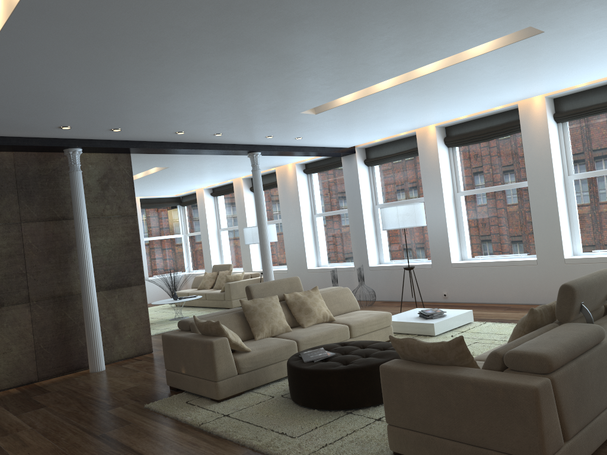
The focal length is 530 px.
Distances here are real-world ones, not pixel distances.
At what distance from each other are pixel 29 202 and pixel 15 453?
3499 millimetres

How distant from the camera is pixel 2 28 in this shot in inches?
133

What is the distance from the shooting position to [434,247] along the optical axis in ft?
29.7

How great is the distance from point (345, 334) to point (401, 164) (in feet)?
16.0

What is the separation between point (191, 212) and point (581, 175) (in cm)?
1105

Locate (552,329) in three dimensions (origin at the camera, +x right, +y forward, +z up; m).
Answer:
(1.53, 3.23, -0.63)

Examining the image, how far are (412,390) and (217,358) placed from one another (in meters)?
2.21

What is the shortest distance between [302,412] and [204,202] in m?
10.8

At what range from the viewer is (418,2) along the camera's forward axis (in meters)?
3.74

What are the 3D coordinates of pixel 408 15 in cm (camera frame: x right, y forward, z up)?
(79, 395, 159)

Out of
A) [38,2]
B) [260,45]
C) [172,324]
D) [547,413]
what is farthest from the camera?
[172,324]

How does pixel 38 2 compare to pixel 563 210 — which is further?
pixel 563 210

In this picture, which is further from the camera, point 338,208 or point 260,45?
point 338,208

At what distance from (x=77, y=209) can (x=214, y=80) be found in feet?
9.74

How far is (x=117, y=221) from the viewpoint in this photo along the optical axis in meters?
7.40

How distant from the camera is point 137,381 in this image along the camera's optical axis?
5988 millimetres

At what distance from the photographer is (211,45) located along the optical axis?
409 centimetres

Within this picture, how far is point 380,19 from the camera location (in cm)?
397

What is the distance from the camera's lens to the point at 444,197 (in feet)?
29.1

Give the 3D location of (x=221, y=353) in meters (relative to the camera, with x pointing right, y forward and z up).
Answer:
(-0.75, 4.81, -1.15)

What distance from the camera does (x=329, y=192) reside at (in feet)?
37.3

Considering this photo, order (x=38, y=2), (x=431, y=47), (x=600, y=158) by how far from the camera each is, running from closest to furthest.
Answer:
(x=38, y=2) → (x=431, y=47) → (x=600, y=158)

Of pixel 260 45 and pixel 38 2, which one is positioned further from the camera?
pixel 260 45
